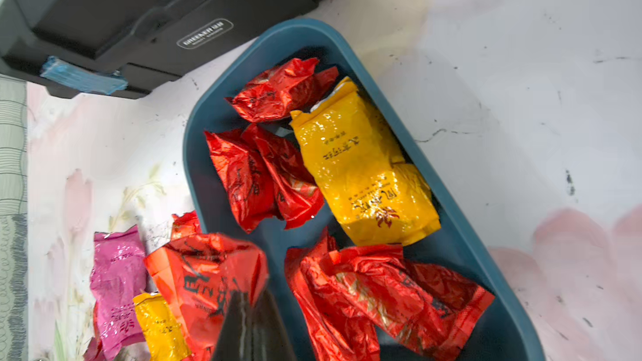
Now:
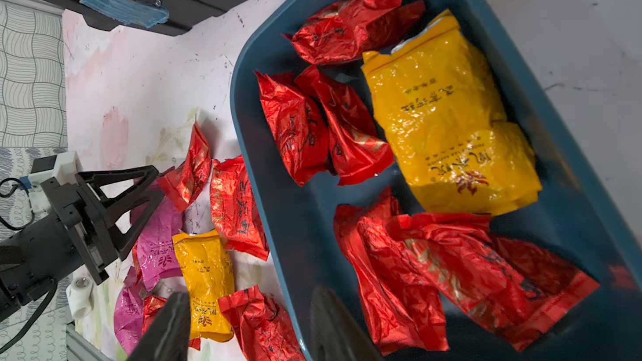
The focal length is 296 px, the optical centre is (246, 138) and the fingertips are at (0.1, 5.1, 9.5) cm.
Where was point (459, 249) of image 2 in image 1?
[383, 278]
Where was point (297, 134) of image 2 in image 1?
[242, 185]
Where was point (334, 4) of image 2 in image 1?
[265, 72]
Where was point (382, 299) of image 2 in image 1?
[327, 335]
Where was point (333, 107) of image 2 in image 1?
[272, 158]
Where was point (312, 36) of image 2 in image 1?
[249, 99]
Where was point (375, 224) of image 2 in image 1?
[315, 263]
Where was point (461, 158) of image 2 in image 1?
[375, 196]
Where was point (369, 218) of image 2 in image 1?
[310, 258]
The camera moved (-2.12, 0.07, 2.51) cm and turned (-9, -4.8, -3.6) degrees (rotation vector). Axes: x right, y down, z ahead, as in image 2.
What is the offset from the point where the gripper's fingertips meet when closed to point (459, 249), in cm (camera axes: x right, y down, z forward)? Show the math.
Same point in image 1: (383, 278)
Lens distortion: small
Without the rotation = (383, 278) rotated by (9, 4.8, 3.6) degrees = (397, 238)
Parallax in x = 397 - 459 = -62 px
Pixels from centre = 397 - 246 = 151 px
Depth = (focal length * move right - pixels from centre * move ahead) / parallax = (296 * (-2.12) - 151 * 2.51) / (-62) = (-627.52 - 379.01) / (-62) = -1006.53 / (-62) = 16.2 cm
Right of the camera ≈ 11.6 cm
Down from the camera ≈ 5.8 cm
From the fingertips = (right, down, depth) - fingertips = (11.6, 5.8, 16.2) - (0.1, 5.1, 9.5) = (11.5, 0.7, 6.7) cm
Between the fingers? no
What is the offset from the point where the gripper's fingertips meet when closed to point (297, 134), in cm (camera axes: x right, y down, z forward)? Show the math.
Same point in image 1: (242, 185)
Lens distortion: small
Without the rotation = (242, 185) rotated by (9, 4.8, 3.6) degrees = (265, 139)
Parallax in x = 265 - 297 = -32 px
Pixels from centre = 265 - 246 = 19 px
Depth = (focal length * move right - pixels from centre * move ahead) / parallax = (296 * (-2.12) - 19 * 2.51) / (-32) = (-627.52 - 47.69) / (-32) = -675.21 / (-32) = 21.1 cm
Right of the camera = (x - centre x) * depth / focal length = (297 - 246) * 21.1 / 296 = 3.6 cm
Down from the camera = (y - centre y) * depth / focal length = (134 - 138) * 21.1 / 296 = -0.3 cm
From the fingertips = (right, down, depth) - fingertips = (3.6, -0.3, 21.1) - (0.1, 5.1, 9.5) = (3.5, -5.4, 11.6) cm
Between the fingers? no
